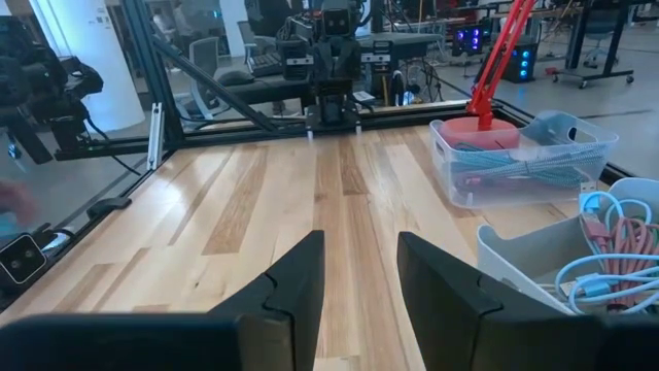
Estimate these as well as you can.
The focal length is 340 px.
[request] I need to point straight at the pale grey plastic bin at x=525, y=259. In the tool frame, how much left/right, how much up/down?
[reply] To line the gripper up with the pale grey plastic bin at x=525, y=259 in its own frame, it should move 0.159 m right and 0.104 m down.
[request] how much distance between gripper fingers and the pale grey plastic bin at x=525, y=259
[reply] Around 0.244 m to the pale grey plastic bin at x=525, y=259.
